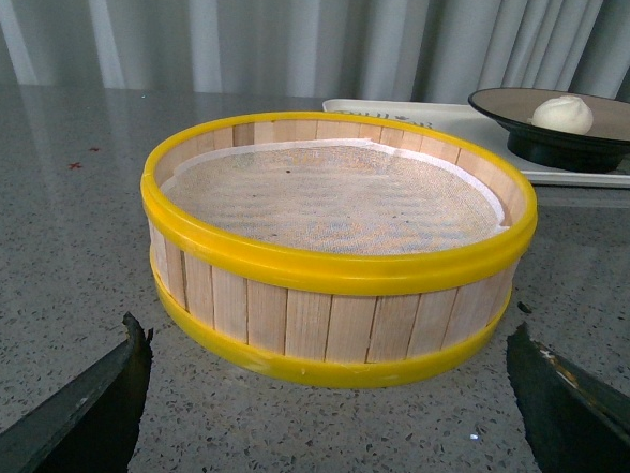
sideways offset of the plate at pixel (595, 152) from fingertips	29.5 cm to the right
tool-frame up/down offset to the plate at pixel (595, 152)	4.9 cm down
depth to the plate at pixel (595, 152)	41.6 cm
